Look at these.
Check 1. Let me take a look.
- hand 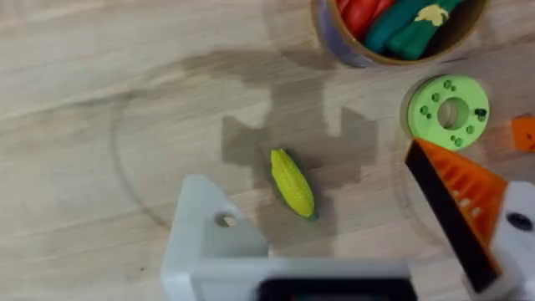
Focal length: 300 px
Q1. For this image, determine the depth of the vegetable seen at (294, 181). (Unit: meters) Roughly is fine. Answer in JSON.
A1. {"estimate_m": 0.35}

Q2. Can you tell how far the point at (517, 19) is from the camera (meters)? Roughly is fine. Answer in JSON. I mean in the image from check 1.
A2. {"estimate_m": 0.38}

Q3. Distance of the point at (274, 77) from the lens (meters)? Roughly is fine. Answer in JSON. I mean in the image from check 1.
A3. {"estimate_m": 0.37}

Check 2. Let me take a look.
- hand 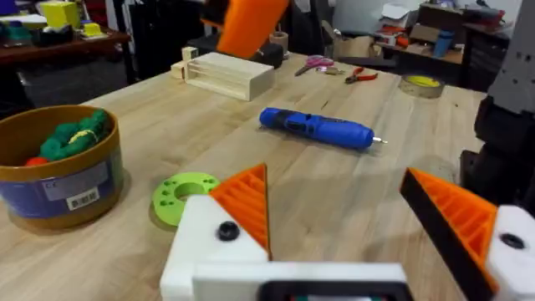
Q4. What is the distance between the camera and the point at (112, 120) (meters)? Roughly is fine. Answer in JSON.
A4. {"estimate_m": 0.38}

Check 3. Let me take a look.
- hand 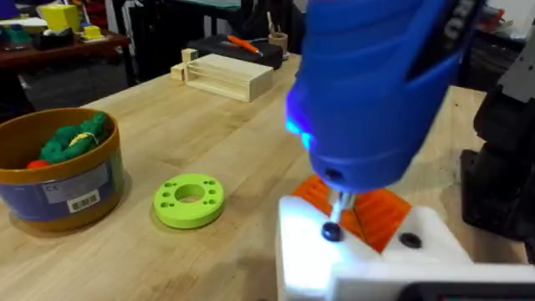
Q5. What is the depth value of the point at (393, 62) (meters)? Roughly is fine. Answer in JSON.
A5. {"estimate_m": 0.09}

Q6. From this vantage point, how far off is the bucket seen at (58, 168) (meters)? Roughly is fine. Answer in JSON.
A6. {"estimate_m": 0.30}

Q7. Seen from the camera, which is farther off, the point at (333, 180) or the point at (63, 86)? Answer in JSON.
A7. {"estimate": "point at (63, 86)"}

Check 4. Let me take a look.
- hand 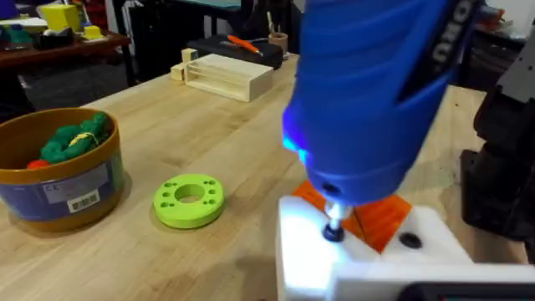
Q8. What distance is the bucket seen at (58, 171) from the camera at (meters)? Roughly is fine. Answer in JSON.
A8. {"estimate_m": 0.30}

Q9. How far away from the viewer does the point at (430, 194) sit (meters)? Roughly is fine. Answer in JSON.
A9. {"estimate_m": 0.45}

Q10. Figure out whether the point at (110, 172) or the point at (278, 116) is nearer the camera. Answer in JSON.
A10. {"estimate": "point at (110, 172)"}

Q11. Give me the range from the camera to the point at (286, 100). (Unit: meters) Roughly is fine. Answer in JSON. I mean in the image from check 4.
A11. {"estimate_m": 0.70}

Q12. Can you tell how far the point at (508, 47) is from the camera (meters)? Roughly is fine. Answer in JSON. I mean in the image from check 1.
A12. {"estimate_m": 0.38}

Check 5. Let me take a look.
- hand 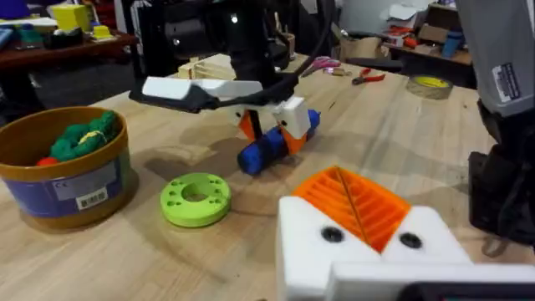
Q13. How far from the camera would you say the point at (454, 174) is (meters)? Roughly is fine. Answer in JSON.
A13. {"estimate_m": 0.49}

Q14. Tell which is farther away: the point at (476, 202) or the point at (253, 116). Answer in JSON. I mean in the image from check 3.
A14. {"estimate": "point at (253, 116)"}

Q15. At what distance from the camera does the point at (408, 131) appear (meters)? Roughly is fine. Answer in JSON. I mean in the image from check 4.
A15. {"estimate_m": 0.10}

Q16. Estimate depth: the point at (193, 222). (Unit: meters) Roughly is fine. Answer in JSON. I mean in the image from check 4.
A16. {"estimate_m": 0.36}

